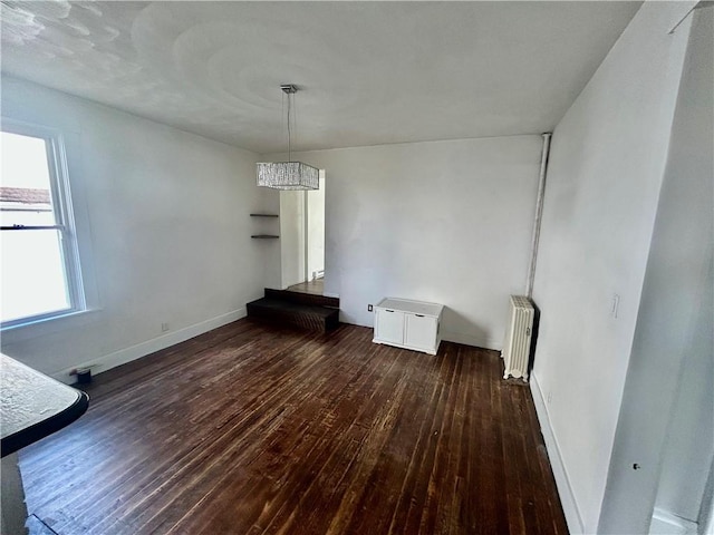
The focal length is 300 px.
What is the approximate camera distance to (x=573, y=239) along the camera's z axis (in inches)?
84.0

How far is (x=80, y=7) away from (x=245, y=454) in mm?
2693

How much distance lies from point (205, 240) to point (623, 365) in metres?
4.34

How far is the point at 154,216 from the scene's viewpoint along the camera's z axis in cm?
344

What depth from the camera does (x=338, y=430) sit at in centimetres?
230

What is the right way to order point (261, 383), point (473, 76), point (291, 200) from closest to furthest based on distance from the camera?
point (473, 76) < point (261, 383) < point (291, 200)

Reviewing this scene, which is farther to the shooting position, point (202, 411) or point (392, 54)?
point (202, 411)

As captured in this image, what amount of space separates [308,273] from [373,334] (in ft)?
7.33

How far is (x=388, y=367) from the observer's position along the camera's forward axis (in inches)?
132

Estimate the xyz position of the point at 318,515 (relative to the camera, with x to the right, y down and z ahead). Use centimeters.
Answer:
(-21, 136, 163)

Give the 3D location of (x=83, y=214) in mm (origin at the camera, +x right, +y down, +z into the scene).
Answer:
(-2592, -502, 2818)

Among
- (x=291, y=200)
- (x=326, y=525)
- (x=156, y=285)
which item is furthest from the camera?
(x=291, y=200)

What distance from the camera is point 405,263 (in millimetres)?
4191

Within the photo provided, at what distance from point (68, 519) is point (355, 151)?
4297mm

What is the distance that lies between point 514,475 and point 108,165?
4.35 m

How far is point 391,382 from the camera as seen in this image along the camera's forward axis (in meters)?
3.03

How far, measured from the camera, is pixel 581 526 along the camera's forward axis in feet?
4.74

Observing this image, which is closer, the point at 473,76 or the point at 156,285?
the point at 473,76

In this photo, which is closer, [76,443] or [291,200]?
[76,443]

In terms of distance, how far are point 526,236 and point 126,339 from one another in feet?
15.4

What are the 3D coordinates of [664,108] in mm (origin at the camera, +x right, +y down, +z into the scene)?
(1122, -580, 1087)

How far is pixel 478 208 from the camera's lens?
3.73 meters

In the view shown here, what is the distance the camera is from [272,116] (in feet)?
9.81
